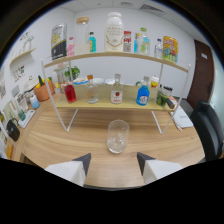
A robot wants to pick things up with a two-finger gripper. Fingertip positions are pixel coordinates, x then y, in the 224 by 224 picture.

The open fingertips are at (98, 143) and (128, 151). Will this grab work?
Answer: No

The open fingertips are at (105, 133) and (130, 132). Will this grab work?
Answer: Yes

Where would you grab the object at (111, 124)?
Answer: [[105, 131], [131, 134]]

